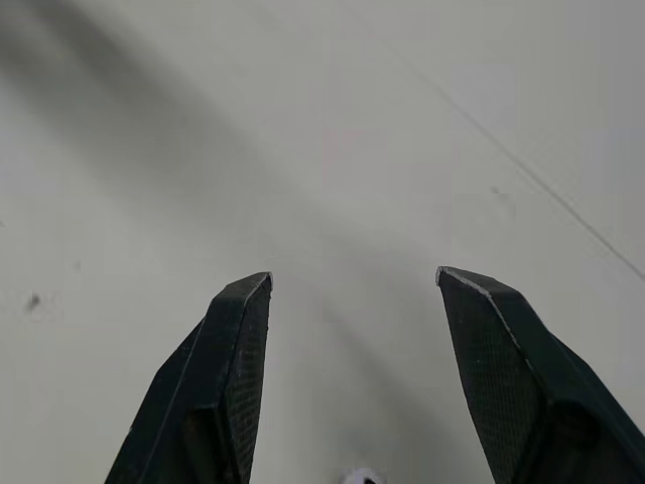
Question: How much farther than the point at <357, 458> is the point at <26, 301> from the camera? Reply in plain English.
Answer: The point at <26, 301> is 1.9 inches farther back.

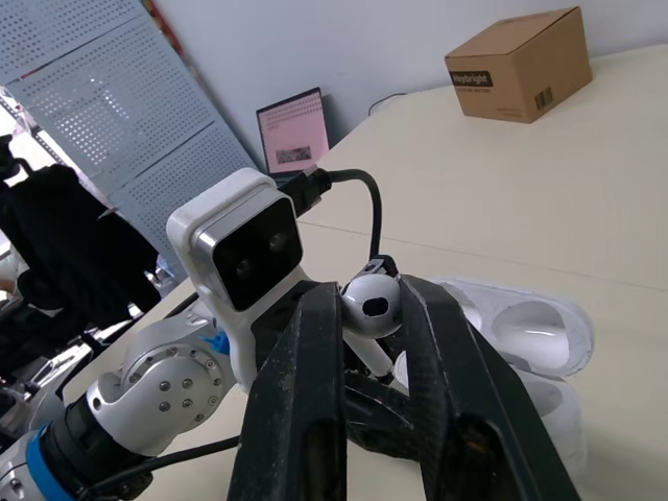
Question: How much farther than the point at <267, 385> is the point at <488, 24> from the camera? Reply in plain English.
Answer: The point at <488, 24> is 23.2 inches farther back.

